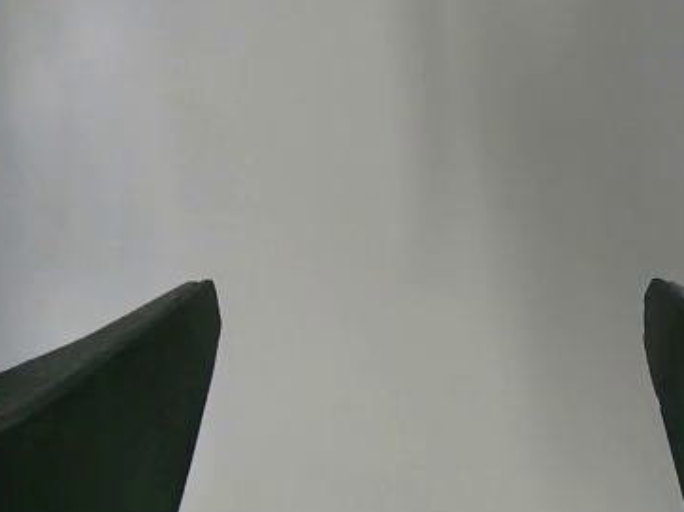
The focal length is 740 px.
- What distance is the spot at pixel (445,247) from the camera at?
- approximately 34.9cm
- is the spot at pixel (528,283) closer than 40cm to the camera
Answer yes or no.
- yes
- What is the distance between the camera and the spot at pixel (651,437)?
- approximately 30.4cm
